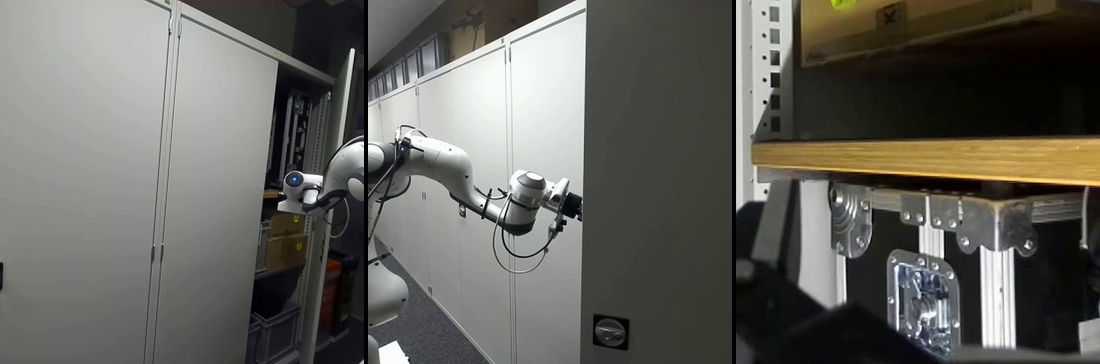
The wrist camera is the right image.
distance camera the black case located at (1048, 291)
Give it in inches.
That's 22.6 inches.

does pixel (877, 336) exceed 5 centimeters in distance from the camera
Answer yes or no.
Yes

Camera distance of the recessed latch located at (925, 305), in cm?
The depth is 62.9 centimeters.

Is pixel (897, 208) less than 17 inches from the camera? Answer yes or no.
No

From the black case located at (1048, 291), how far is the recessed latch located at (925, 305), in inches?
About 4.6 inches, straight-line.

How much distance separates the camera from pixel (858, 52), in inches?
It's 25.1 inches away.

